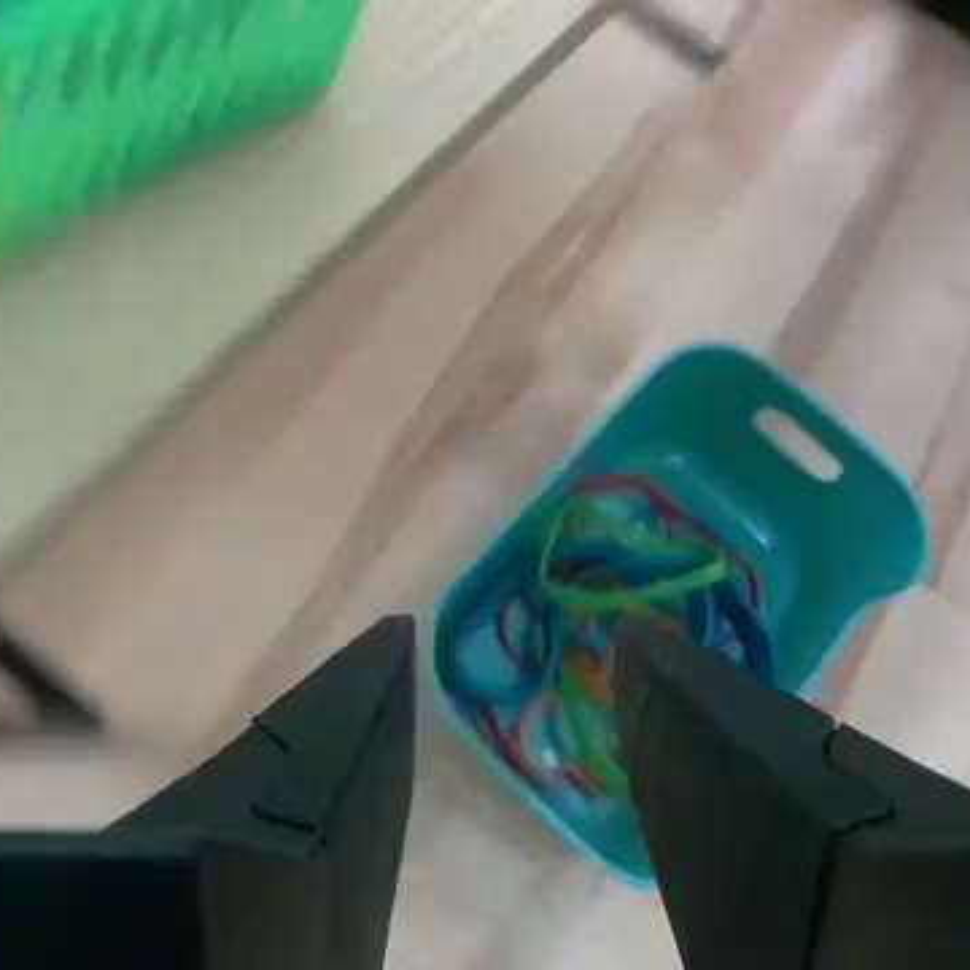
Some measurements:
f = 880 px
How far ahead of the fingertips, in the direction they point, is the teal bin @ [825, 534]? Use a full sentence.
=> The approach depth from the fingertips to the teal bin @ [825, 534] is about 18.2cm.
Relative to the TCP, is the teal bin @ [825, 534] off to the right? Answer yes or no.
=> Yes.
